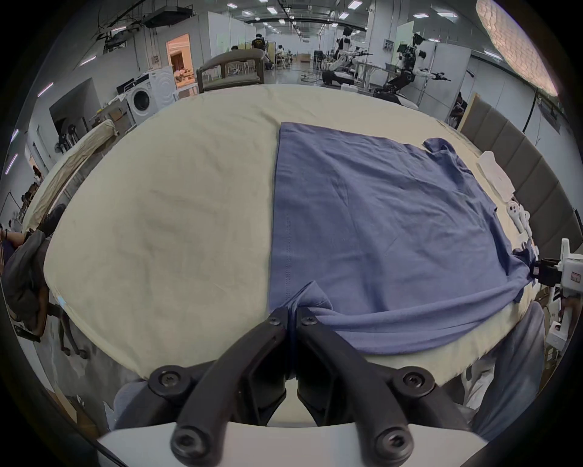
(1) How far do you reckon point (346,221) is from point (204,258), in centimetres?
Solution: 17.7 centimetres
(2) What's the range from the camera to point (198,311), in centimetres?
Solution: 14.8 centimetres
(3) How much farther off is point (422,191) than point (251,315), in centimetres?
Solution: 9.6 centimetres
(4) Find the distance between point (318,114) and point (198,311). (in centimetres)
Solution: 52.5 centimetres
(5) Pick the farther one: point (318,114) or point (274,296).
Solution: Point (318,114)
(6) is point (204,258) further away than 8.9 centimetres from cam
Answer yes or no.
Solution: Yes
